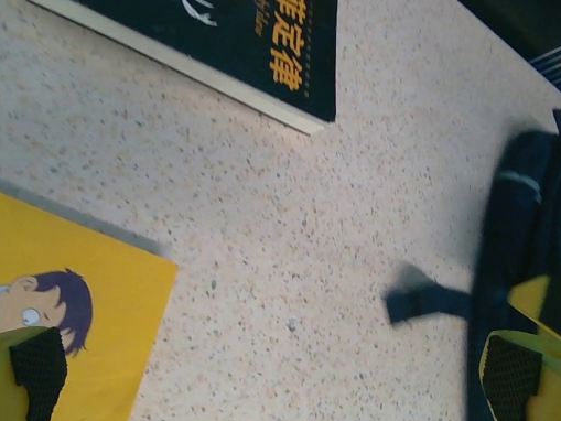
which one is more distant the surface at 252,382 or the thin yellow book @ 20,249 surface at 252,382
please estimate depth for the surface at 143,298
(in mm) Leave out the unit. 216
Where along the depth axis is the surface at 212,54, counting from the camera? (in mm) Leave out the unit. 258
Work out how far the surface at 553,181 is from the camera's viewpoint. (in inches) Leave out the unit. 19.6
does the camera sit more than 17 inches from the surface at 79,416 no
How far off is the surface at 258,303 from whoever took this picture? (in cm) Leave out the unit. 27.6
